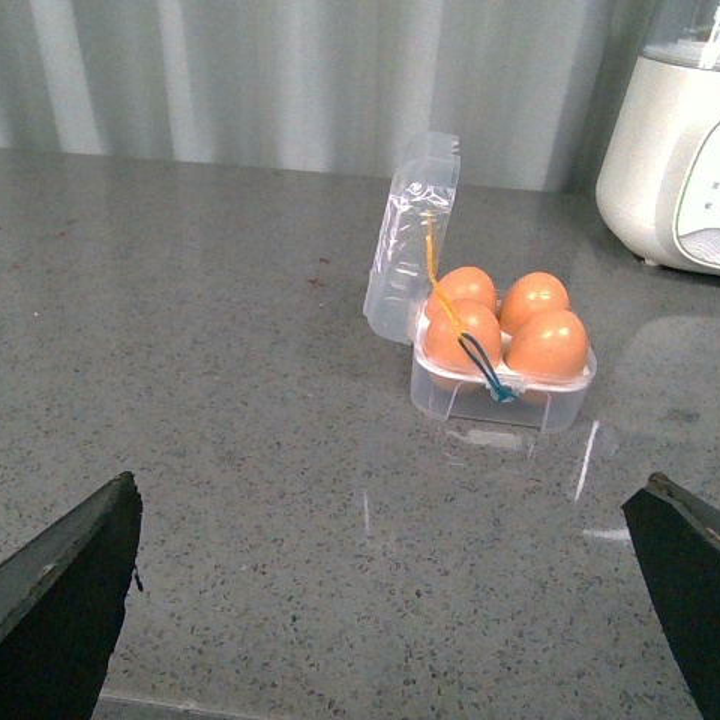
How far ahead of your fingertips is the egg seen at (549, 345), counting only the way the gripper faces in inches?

7.9 inches

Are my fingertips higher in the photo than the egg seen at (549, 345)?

no

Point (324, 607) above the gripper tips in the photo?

no

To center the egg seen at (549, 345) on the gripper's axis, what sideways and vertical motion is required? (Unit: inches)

4.2 inches right / 3.0 inches down

